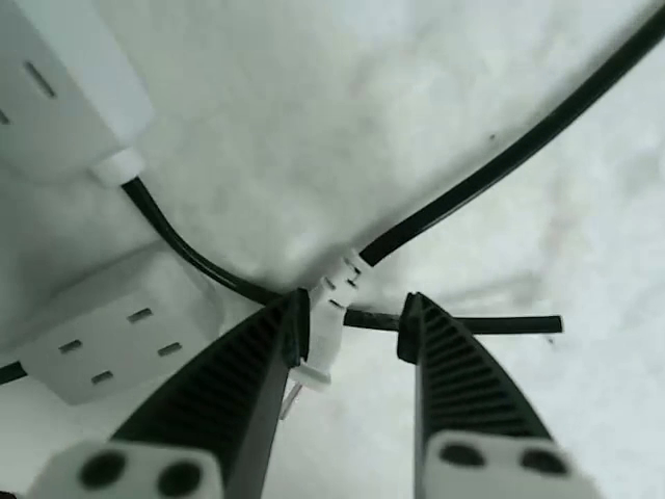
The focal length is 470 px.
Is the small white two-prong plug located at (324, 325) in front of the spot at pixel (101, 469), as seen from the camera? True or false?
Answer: False
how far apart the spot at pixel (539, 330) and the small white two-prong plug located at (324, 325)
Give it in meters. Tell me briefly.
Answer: That's roughly 0.060 m.
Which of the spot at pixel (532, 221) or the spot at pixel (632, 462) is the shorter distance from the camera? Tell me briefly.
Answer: The spot at pixel (532, 221), it seems.
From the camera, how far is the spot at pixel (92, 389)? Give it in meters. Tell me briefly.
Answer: It's 0.129 m away.
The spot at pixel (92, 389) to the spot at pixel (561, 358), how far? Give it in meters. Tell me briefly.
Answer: They're about 0.135 m apart.
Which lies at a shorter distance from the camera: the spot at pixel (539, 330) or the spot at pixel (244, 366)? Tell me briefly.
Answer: The spot at pixel (244, 366) is the nearer one.
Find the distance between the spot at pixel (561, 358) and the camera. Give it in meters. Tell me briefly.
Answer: 0.143 m from the camera.
